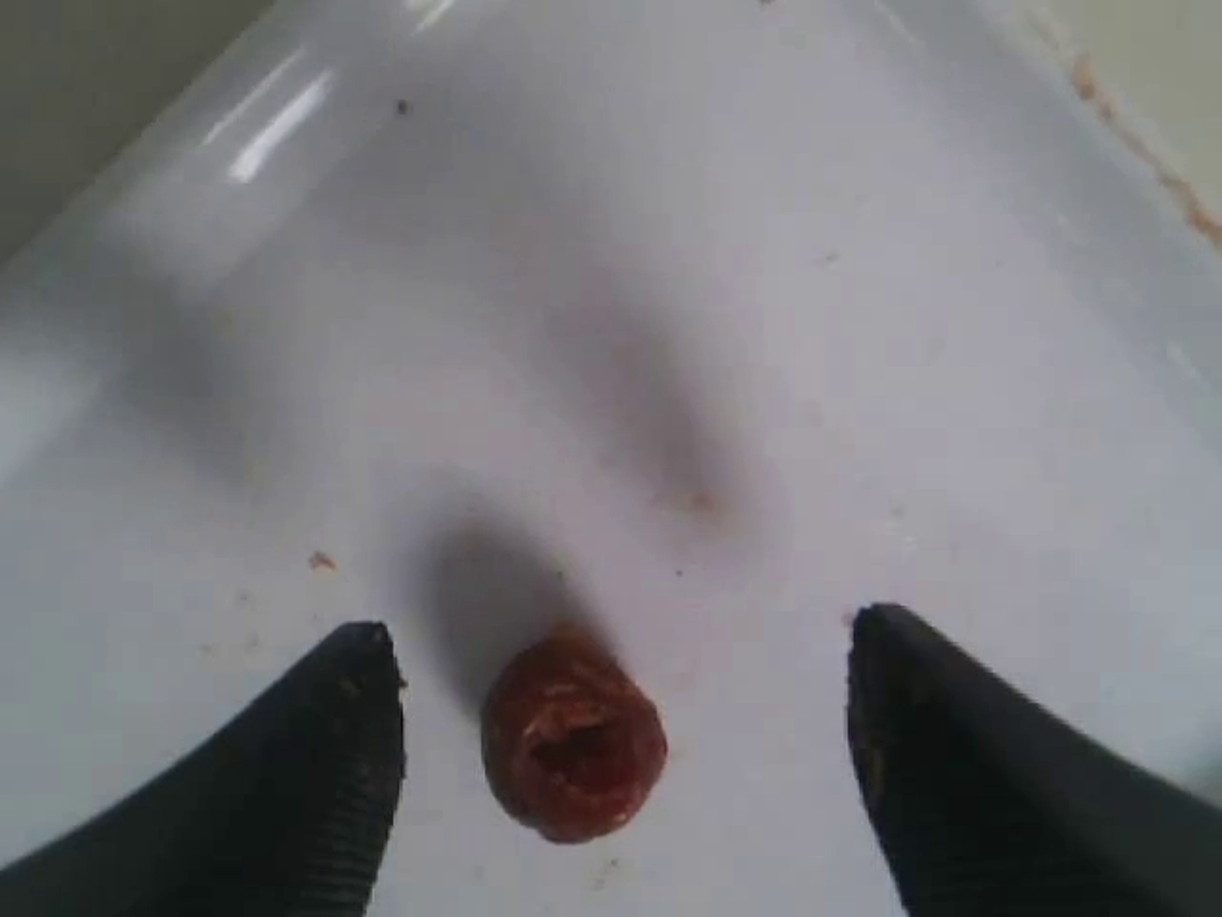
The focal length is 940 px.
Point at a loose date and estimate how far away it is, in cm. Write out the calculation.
Location: (573, 744)
Endpoints: (506, 667), (631, 821)
Size in pixels = √((631 − 506)² + (821 − 667)²) = 198 px
Real size ≈ 2.7 cm
Depth = focal length × real size / size in pixels = 940 × 2.7 / 198 = 12.8 cm
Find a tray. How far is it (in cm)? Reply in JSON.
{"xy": [802, 266], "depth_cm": 14.0}
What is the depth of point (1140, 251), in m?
0.136
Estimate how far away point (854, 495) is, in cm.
14.3
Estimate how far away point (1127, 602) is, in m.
0.142
